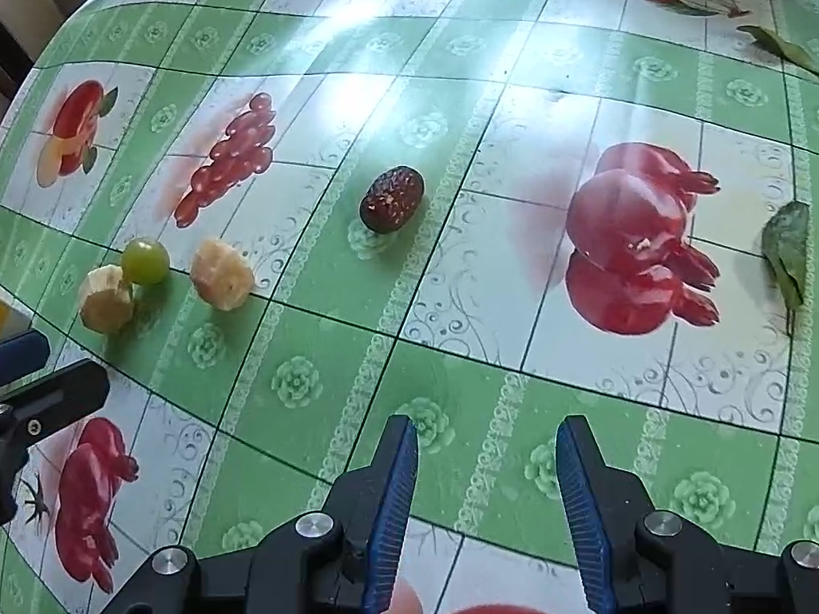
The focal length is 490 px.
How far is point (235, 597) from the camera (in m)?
0.062
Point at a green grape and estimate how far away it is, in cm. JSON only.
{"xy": [144, 260], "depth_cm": 19.7}
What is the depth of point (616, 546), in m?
0.073
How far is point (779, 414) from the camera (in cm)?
14.7
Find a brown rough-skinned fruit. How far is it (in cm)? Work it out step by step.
Location: (396, 192)
Opposite edges: (368, 228), (416, 171)
Span in pixels = sqrt((416 - 368)^2 + (228 - 171)^2) = 75 px
Real span ≈ 3.0 cm
Depth = focal length * real span / span in pixels = 490 * 3.0 / 75 = 19.6 cm
